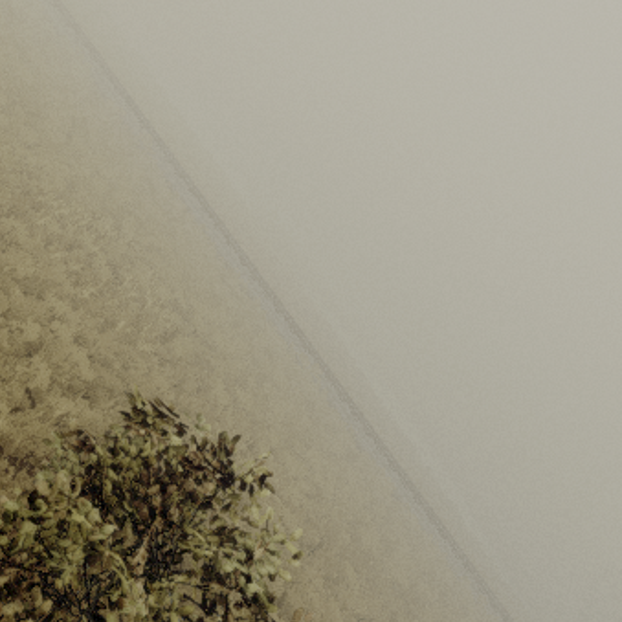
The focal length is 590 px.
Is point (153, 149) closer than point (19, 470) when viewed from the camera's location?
No

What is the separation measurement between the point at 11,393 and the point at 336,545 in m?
11.1

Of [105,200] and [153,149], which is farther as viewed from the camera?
[153,149]

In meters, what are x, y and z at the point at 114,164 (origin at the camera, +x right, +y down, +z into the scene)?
(-7.15, -5.33, 20.01)

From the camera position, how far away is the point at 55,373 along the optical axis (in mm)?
9149

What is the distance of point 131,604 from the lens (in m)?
4.79

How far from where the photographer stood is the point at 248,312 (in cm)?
2471

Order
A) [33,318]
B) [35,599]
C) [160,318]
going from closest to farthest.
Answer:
[35,599] < [33,318] < [160,318]

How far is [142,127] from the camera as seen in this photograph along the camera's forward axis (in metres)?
28.0

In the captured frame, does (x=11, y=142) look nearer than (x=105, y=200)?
Yes

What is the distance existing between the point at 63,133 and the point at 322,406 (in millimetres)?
15535

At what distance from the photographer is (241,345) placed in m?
20.2

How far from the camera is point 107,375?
10332 millimetres

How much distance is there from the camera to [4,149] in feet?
38.0

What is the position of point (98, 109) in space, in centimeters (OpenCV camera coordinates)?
(-901, -849, 2283)

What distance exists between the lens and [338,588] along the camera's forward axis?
1534 centimetres

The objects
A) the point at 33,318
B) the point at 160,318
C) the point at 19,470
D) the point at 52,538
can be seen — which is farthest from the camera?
the point at 160,318

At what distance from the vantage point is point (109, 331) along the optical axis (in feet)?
37.1

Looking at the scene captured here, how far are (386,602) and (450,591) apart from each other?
33.6 feet

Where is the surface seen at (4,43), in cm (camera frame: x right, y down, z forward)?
(-987, -855, 1678)
